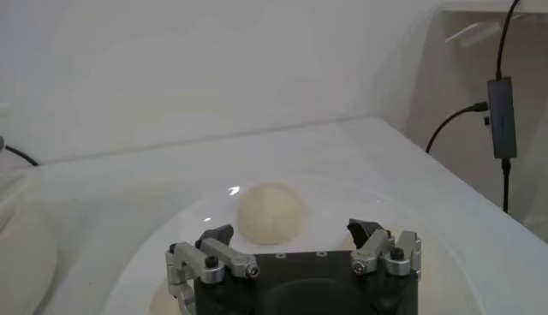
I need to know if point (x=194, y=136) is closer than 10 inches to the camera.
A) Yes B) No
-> B
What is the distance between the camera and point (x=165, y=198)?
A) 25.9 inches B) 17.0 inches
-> B
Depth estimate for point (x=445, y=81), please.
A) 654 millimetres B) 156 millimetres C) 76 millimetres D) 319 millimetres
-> A
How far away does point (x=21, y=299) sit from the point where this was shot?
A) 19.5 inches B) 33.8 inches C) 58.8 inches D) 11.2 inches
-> D
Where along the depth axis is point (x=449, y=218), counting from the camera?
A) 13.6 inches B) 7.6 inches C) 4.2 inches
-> A
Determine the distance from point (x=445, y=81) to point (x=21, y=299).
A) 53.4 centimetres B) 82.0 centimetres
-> B
